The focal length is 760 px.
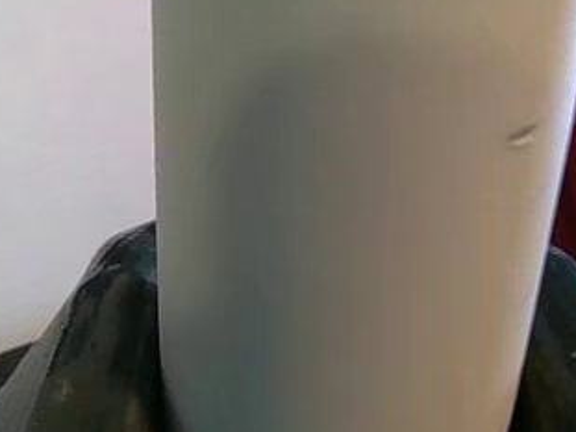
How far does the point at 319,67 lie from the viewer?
54 mm

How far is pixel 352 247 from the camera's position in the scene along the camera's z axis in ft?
0.180

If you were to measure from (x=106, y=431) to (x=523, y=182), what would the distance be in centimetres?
3.7

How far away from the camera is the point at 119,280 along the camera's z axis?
2.79 inches

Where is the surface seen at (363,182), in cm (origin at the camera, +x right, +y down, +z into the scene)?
(0.5, -0.2, 5.4)

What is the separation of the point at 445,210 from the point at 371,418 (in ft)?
0.056

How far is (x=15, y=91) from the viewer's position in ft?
1.940

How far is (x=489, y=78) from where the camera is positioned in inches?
2.18

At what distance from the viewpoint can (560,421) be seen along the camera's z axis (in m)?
0.060

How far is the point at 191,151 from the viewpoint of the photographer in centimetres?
5.9

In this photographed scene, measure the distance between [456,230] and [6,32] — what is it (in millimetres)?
587

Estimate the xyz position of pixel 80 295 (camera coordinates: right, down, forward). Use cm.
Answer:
(-2.0, 0.8, 7.0)

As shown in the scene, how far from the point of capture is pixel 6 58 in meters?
0.578

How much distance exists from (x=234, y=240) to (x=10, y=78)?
58.0cm

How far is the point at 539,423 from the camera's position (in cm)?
6.1

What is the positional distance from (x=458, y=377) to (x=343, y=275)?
0.013 m

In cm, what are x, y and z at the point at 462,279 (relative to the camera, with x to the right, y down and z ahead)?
(1.3, 0.5, 5.7)

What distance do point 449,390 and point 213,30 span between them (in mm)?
33
